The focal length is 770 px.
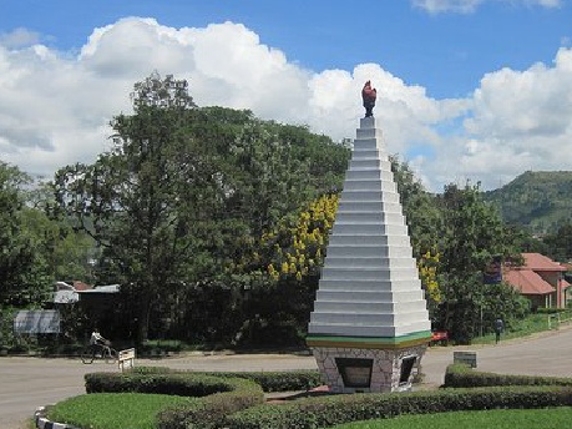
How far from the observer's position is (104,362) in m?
36.7

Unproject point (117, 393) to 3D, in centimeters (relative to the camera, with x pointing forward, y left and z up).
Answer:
(2151, 454, -485)

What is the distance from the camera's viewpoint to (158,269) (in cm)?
3951

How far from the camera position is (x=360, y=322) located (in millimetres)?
19365

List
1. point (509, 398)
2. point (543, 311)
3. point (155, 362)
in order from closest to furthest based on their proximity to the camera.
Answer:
point (509, 398) → point (155, 362) → point (543, 311)

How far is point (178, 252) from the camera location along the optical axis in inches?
1557

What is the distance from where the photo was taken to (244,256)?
1625 inches

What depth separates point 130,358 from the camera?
27247 mm

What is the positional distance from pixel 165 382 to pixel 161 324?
2442 cm

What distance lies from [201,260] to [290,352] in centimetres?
672

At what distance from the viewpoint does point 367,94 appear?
21.3 meters

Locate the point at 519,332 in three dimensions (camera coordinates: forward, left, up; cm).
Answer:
(4968, -1526, -773)

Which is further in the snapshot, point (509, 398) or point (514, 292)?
point (514, 292)

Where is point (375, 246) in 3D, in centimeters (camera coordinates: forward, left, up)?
(1966, -229, -81)

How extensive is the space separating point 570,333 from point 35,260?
3337cm

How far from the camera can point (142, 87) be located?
38661 mm

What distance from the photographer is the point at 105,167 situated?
39.1 metres

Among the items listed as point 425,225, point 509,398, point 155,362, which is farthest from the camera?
point 425,225

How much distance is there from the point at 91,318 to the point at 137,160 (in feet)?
34.1

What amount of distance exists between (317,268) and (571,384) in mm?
21853

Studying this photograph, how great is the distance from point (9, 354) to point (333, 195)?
19211 mm

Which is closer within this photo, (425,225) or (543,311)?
(425,225)

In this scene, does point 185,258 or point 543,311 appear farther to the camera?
point 543,311
